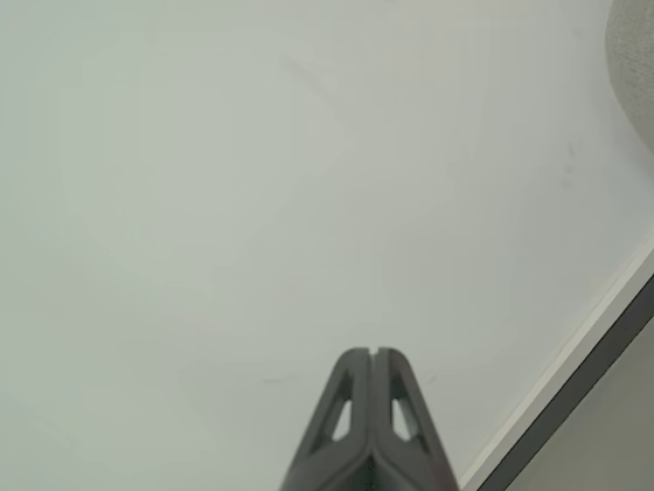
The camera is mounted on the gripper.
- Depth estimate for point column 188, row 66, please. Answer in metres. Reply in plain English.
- The distance from the camera to point column 188, row 66 is 0.522 m.
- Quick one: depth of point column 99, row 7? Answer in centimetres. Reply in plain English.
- The depth of point column 99, row 7 is 50.3 cm.
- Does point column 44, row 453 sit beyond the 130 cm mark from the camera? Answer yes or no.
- no
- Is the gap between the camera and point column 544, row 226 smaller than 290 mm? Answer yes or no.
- no
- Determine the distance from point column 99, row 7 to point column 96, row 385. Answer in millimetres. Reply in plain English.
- Measured point to point, point column 99, row 7 and point column 96, row 385 are 382 mm apart.
